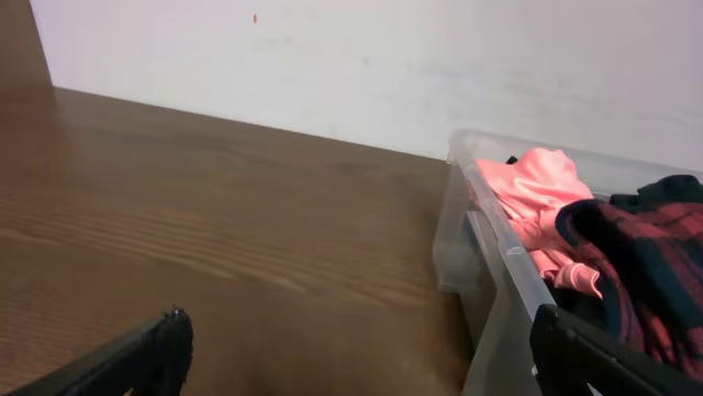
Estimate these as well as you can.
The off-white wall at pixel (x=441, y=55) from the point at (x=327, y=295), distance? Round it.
41 centimetres or so.

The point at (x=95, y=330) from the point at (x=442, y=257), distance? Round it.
30 centimetres or so.

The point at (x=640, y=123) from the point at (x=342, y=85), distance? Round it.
49 centimetres or so.

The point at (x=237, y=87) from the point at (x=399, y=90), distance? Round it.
26 centimetres or so.

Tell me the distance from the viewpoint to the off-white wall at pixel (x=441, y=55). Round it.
Maybe 54 centimetres.

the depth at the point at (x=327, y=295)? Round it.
It's about 32 centimetres away.

